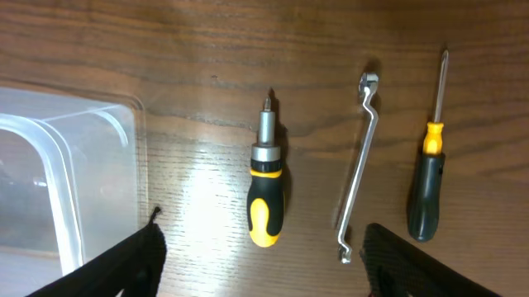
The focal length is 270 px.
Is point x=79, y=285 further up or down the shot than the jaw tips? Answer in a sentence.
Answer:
Point x=79, y=285 is further down in the shot.
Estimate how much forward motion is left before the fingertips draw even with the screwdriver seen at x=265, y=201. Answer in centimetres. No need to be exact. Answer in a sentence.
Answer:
Measured along the approach axis, the fingertips are short of the screwdriver seen at x=265, y=201 by 10 centimetres.
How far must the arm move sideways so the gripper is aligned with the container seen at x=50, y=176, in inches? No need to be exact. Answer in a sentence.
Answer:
The sideways correction needed to align the end effector with the container seen at x=50, y=176 is 4 inches left.
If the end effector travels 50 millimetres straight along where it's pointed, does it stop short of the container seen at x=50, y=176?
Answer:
No
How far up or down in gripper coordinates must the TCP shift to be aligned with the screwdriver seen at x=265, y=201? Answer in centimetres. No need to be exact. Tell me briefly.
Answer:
You'd move 5 centimetres down.
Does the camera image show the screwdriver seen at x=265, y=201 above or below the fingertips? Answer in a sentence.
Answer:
The screwdriver seen at x=265, y=201 appears above the fingertips in the camera image.
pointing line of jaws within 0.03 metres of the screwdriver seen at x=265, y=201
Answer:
No
